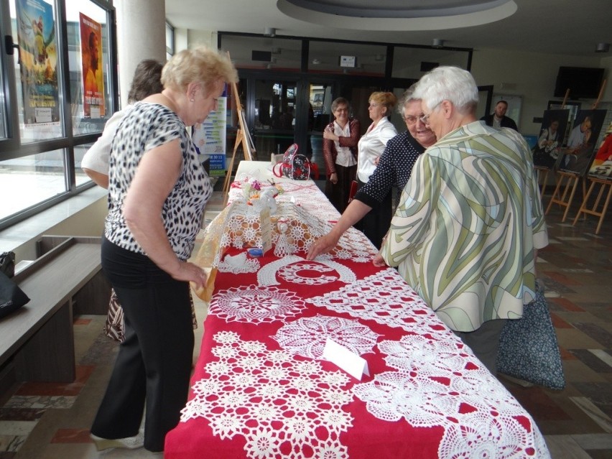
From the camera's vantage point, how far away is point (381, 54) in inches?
355

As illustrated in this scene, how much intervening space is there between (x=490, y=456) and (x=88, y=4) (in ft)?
15.8

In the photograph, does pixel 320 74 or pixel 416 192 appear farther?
pixel 320 74

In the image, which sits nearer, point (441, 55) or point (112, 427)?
point (112, 427)

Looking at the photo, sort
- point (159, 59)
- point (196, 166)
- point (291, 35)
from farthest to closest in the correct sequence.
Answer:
point (291, 35) > point (159, 59) > point (196, 166)

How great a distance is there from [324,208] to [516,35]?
6.67 metres

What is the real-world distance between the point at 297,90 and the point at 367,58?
5.08 feet

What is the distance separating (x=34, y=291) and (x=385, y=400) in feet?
6.01

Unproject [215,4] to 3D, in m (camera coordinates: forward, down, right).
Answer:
(6.33, -3.08, -1.25)

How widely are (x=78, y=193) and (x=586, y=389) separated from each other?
3.98 metres

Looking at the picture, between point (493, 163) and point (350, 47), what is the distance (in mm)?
8154

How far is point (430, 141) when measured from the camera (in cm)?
212

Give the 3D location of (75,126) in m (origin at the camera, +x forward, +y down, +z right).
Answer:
(3.94, -0.88, -1.97)

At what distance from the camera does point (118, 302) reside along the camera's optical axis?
218 cm

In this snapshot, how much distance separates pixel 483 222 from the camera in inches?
53.4

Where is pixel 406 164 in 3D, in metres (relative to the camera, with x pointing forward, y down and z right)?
(2.22, -0.31, 0.49)

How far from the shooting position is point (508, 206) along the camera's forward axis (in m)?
1.39

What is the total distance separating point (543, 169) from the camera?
8.26 meters

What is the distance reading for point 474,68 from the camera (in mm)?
9273

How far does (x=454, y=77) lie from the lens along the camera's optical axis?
147 centimetres

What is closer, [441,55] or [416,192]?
[416,192]

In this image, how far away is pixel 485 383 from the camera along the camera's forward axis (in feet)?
3.35

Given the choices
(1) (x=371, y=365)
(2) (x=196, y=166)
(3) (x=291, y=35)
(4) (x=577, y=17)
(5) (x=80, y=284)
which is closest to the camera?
(1) (x=371, y=365)
